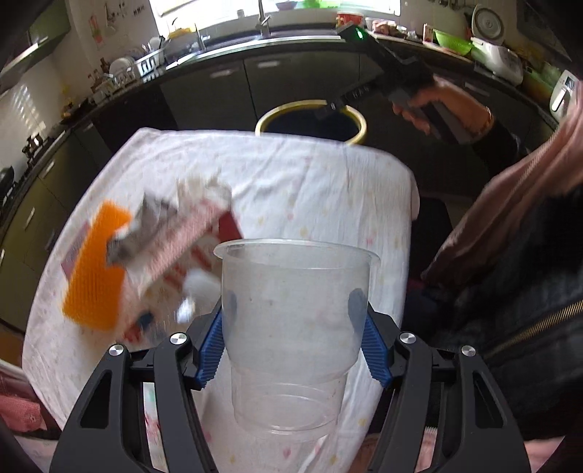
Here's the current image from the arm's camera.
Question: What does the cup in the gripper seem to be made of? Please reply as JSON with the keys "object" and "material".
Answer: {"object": "cup", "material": "clear plastic"}

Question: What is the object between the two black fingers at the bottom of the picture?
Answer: It's a clear, empty-looking cup.

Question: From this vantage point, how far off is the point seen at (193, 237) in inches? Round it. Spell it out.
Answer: Seven inches

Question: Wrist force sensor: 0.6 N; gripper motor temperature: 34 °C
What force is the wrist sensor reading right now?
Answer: The wrist force sensor reads 0.6 N.

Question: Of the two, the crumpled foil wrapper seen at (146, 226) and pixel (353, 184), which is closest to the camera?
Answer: The crumpled foil wrapper seen at (146, 226)

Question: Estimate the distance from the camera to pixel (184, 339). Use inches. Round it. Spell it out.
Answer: Three inches

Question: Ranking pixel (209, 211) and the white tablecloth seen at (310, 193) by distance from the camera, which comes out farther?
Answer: The white tablecloth seen at (310, 193)

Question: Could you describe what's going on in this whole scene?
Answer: A black gripper holds a clear cup above a table with a pale, patterned cloth, in a kitchen with dark cabinets. A pile of packaging and other clutter sits on the left side of the table, and a black plate or tray with a yellow rim is near the far end. On the right, a person's hand holds another dark gripper-like device with a small green light.

